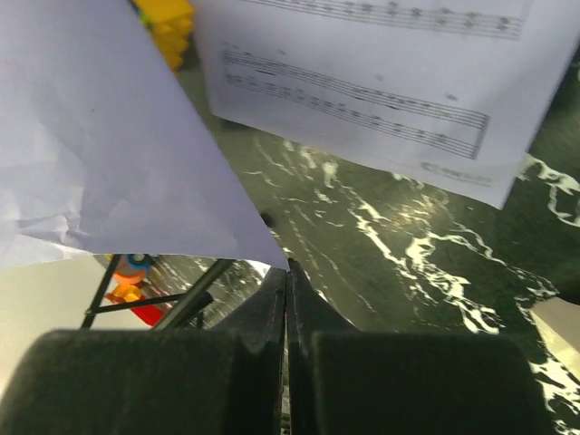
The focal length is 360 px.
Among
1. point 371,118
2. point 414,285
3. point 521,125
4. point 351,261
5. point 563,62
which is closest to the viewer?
point 563,62

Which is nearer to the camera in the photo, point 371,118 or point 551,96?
point 551,96

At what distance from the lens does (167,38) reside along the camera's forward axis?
8.98 inches

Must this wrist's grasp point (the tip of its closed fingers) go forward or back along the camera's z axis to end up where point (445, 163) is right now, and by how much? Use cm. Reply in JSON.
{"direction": "forward", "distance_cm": 3.3}

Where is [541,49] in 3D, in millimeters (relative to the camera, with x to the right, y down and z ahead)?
(94, -64, 132)

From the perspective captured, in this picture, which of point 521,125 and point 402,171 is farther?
point 402,171

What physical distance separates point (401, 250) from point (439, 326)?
72 mm

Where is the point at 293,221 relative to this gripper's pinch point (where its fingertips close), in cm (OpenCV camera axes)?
(0.4, -1.9, 14.8)

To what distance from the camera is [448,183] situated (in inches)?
7.43

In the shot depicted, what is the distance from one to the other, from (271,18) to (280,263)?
0.458ft

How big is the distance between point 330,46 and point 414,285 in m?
0.168

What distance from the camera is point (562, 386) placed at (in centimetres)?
22.5

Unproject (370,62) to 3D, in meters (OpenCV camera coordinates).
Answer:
(0.039, -0.078, 0.173)

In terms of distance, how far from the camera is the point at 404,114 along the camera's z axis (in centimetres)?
17.9

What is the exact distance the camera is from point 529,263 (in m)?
0.189

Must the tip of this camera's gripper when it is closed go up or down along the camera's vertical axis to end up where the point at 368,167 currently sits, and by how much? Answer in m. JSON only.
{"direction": "up", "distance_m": 0.052}

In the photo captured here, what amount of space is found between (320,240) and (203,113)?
0.139 m

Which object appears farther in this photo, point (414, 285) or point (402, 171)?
point (414, 285)

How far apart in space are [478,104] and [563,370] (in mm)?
178

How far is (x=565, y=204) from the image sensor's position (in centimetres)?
16.1

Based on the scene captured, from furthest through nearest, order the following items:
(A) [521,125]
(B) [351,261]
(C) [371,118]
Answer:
(B) [351,261] → (C) [371,118] → (A) [521,125]

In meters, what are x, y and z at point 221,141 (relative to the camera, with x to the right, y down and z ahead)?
(-0.057, -0.065, 0.292)

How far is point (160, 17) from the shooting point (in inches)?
8.42

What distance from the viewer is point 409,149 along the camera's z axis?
19.0 centimetres

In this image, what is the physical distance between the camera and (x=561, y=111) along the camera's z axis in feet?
0.463

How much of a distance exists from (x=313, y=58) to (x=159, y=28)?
0.102 m

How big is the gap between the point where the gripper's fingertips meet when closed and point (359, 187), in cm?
10.2
